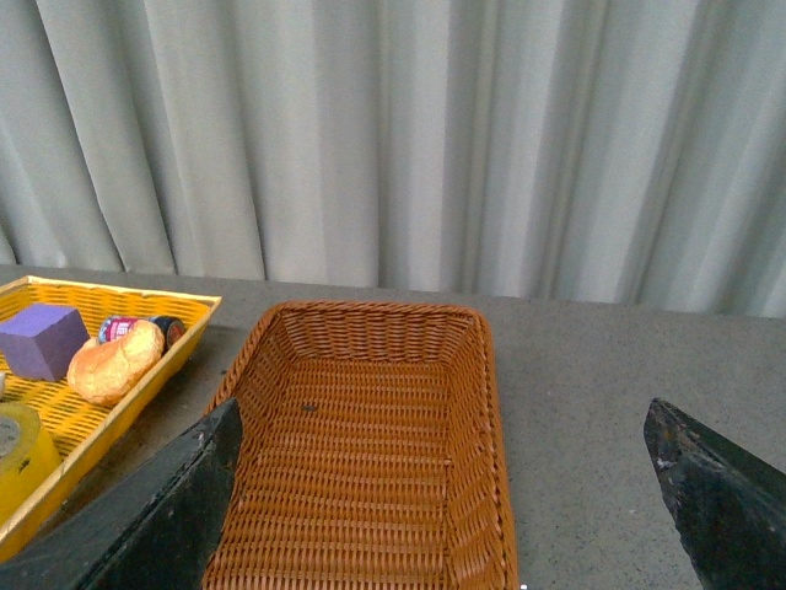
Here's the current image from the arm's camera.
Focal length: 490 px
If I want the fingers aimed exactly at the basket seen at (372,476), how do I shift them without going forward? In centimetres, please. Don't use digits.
Left: three centimetres; down: twenty-seven centimetres.
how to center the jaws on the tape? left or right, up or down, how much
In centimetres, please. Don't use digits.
Left: twenty-nine centimetres; down: twenty-two centimetres.
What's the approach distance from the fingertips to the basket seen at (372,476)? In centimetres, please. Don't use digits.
Twenty-one centimetres.
